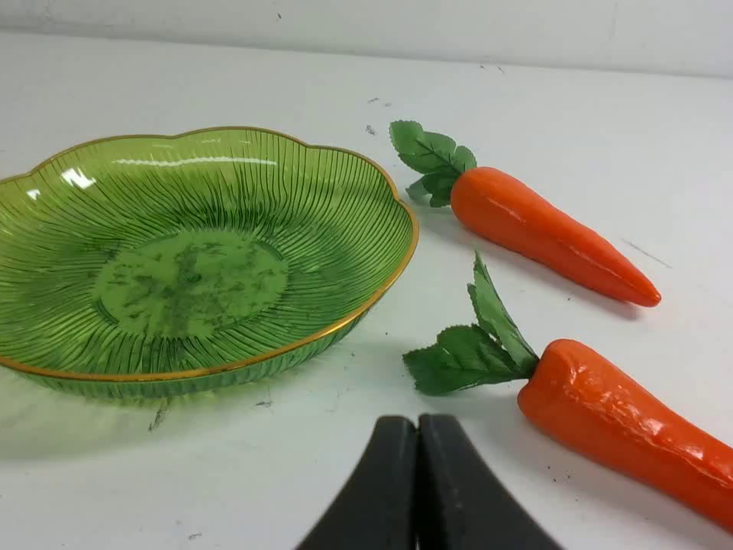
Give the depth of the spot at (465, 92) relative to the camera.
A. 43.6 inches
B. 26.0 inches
B.
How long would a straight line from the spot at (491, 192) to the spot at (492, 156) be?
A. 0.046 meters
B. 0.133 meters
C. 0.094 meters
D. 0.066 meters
B.
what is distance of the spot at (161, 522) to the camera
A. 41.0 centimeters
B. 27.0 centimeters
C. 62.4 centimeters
B.
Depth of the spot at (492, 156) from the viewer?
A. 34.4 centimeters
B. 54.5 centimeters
B.
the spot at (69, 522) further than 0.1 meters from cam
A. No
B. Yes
B.
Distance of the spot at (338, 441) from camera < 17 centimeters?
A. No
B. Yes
A.
